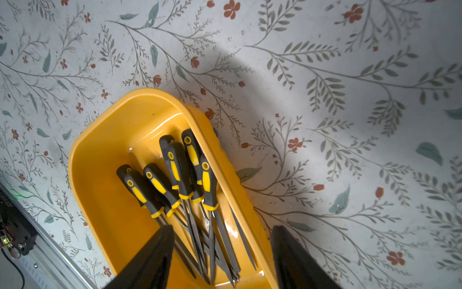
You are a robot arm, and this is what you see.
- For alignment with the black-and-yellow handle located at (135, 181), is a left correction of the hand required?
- Yep.
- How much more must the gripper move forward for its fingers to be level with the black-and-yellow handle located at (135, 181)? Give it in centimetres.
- 9.0cm.
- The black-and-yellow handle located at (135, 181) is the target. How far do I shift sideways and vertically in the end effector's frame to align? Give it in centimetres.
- Left by 10.7cm and down by 3.8cm.
